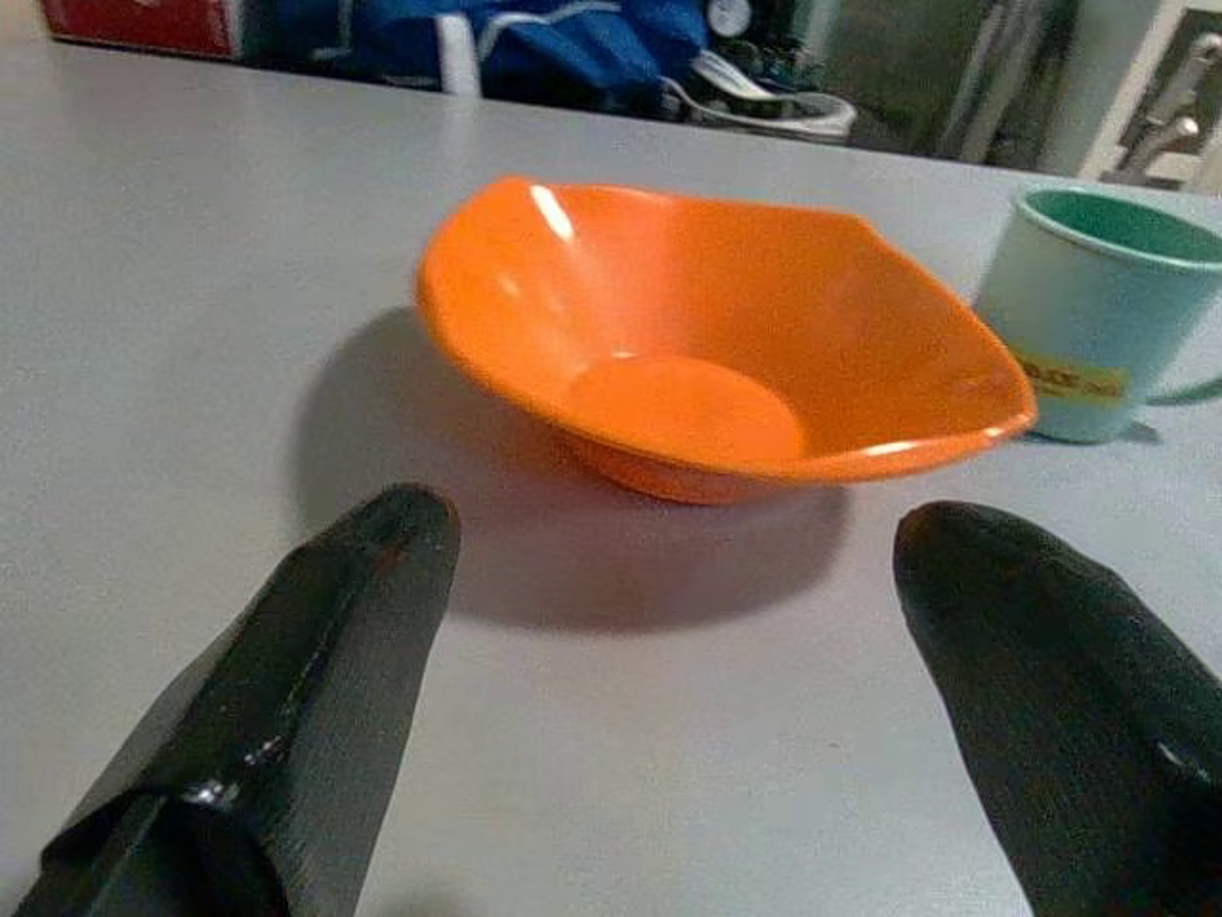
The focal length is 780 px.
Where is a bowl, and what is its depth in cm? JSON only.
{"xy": [728, 342], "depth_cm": 31.3}
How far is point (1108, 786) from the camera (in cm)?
6.4
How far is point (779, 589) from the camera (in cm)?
22.3
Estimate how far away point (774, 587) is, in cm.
22.3
